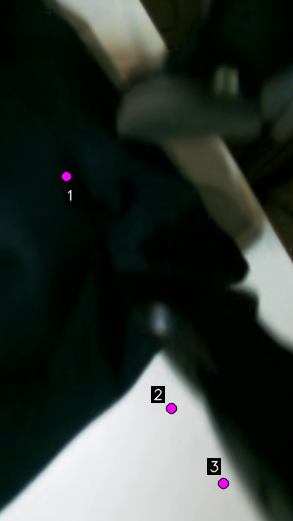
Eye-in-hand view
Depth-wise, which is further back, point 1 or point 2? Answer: Point 2
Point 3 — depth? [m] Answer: 0.149m
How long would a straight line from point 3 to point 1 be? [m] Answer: 0.135m
